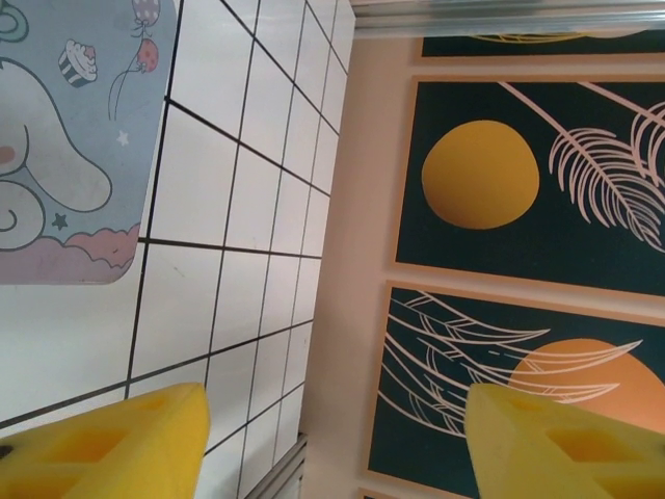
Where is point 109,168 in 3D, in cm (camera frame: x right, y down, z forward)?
(-8.6, -3.2, 15.9)

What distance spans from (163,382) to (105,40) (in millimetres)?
255

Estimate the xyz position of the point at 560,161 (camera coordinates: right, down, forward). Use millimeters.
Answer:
(352, -138, 625)

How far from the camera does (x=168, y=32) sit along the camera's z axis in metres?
0.178

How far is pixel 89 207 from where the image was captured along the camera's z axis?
0.153m

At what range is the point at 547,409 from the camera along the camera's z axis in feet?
0.249

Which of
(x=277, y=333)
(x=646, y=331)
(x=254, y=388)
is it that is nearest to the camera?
(x=254, y=388)

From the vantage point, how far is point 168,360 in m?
0.326

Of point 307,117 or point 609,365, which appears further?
point 609,365

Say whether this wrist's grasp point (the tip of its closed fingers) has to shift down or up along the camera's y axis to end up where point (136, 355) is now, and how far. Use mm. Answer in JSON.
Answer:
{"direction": "down", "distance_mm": 39}

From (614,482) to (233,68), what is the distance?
37.9 cm

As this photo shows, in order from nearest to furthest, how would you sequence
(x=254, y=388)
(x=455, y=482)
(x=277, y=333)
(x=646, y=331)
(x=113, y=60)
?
(x=113, y=60) < (x=254, y=388) < (x=277, y=333) < (x=646, y=331) < (x=455, y=482)

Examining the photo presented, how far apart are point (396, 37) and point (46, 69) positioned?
68.6cm

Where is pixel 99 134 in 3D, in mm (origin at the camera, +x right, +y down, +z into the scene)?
(-86, -44, 152)

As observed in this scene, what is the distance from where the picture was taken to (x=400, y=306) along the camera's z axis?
2.232 feet

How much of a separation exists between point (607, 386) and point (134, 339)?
0.632m

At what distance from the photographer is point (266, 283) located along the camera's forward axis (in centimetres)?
47.8

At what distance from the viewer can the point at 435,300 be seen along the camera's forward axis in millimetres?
666

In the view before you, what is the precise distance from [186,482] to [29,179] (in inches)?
4.25

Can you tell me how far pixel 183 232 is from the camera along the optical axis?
32.3cm

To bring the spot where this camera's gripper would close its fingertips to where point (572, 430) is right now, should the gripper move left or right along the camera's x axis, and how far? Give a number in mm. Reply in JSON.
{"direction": "right", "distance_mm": 40}

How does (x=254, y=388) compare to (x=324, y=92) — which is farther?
(x=324, y=92)

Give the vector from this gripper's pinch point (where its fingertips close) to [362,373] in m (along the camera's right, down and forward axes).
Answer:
(0.052, 0.170, 0.596)

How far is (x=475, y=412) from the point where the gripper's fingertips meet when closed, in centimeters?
3.0

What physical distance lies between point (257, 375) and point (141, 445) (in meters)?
0.443

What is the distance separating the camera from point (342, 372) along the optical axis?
2.293 ft

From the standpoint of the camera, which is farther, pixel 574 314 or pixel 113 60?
pixel 574 314
